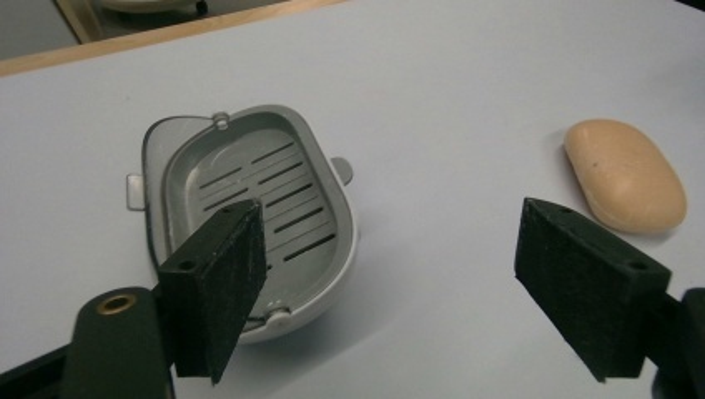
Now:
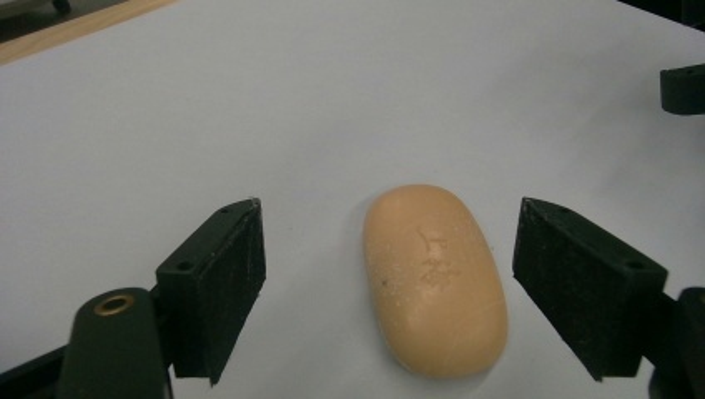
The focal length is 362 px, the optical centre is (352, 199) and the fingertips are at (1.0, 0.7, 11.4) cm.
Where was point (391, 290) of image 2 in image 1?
[601, 168]
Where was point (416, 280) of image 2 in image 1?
[620, 164]
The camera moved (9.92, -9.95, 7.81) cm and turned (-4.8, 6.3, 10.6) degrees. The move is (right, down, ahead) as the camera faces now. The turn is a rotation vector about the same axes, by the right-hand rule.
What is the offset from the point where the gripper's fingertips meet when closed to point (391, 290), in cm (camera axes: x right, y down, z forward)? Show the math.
Same point in image 1: (601, 168)
Lens distortion: small
With the camera's turn undone = (601, 168) rotated by (4.8, -6.3, -10.6) degrees = (538, 101)
Shift in y = 101 - 290 = -189 px
Pixels from centre = 101 - 199 = -98 px
Depth = (focal length * move down - pixels from centre * move ahead) / shift = (362 * (-9.95) - (-98) * 7.81) / (-189) = (-3601.9 - (-765.38)) / (-189) = -2836.52 / (-189) = 15.0 cm
Right of the camera = (x - centre x) * depth / focal length = (391 - 352) * 15.0 / 362 = 1.6 cm
Down from the camera = (y - centre y) * depth / focal length = (290 - 199) * 15.0 / 362 = 3.8 cm
From the fingertips = (right, down, depth) - fingertips = (1.6, 3.8, 15.0) - (1.0, 0.7, 11.4) = (0.6, 3.1, 3.6) cm
Between the fingers? no
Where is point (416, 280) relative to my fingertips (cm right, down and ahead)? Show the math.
Same point in image 1: (620, 164)
Lens distortion: small
With the camera's turn undone = (620, 164) rotated by (4.8, -6.3, -10.6) degrees = (554, 94)
Shift in y = 94 - 280 = -186 px
Pixels from centre = 94 - 199 = -105 px
Depth = (focal length * move down - pixels from centre * move ahead) / shift = (362 * (-9.95) - (-105) * 7.81) / (-186) = (-3601.9 - (-820.05)) / (-186) = -2781.85 / (-186) = 15.0 cm
Right of the camera = (x - centre x) * depth / focal length = (416 - 352) * 15.0 / 362 = 2.7 cm
Down from the camera = (y - centre y) * depth / focal length = (280 - 199) * 15.0 / 362 = 3.4 cm
From the fingertips = (right, down, depth) - fingertips = (2.7, 3.4, 15.0) - (1.0, 0.7, 11.4) = (1.7, 2.7, 3.6) cm
Between the fingers? no
